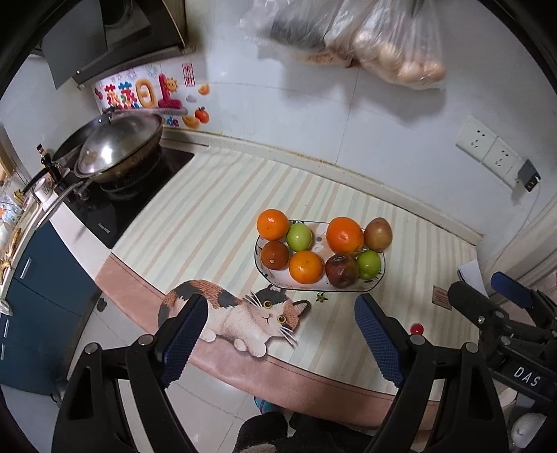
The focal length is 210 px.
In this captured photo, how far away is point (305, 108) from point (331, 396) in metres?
0.61

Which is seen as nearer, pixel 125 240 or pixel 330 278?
pixel 330 278

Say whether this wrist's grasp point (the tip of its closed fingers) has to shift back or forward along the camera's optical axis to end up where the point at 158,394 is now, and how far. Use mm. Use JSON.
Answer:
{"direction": "back", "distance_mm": 86}

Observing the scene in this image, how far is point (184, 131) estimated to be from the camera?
2.102 ft

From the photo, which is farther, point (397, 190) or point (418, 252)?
point (397, 190)

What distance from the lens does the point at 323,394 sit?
296mm

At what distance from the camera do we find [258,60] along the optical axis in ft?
1.22

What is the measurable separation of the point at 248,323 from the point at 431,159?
1.794ft

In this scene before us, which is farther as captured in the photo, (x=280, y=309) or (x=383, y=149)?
(x=383, y=149)

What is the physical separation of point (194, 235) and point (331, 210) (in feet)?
1.10

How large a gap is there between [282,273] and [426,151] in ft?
1.44

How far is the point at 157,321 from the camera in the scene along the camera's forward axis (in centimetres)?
35.1

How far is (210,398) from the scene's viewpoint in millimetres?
833

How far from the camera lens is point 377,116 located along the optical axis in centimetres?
38.6

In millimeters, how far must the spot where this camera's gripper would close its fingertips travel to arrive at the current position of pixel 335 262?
258

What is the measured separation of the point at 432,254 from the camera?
0.46m

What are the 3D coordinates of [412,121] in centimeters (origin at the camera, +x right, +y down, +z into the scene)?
(28.9, -25.2, 35.3)

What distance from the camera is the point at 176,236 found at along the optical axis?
18.05 inches

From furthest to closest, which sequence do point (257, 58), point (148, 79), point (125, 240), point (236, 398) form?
1. point (236, 398)
2. point (148, 79)
3. point (125, 240)
4. point (257, 58)

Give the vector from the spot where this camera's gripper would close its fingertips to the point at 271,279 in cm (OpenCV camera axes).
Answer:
(-1.6, 4.5, 26.2)

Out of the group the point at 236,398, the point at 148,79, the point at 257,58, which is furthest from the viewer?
the point at 236,398

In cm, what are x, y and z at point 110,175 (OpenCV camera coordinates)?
(-44.3, -15.9, 40.9)

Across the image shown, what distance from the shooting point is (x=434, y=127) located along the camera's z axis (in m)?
0.33

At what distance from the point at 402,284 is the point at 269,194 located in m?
0.39

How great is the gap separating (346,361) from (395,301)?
0.544 ft

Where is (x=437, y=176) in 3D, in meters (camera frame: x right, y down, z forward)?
(0.400, -0.152, 0.418)

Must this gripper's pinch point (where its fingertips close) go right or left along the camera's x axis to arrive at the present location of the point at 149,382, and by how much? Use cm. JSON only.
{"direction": "left", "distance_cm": 4.3}
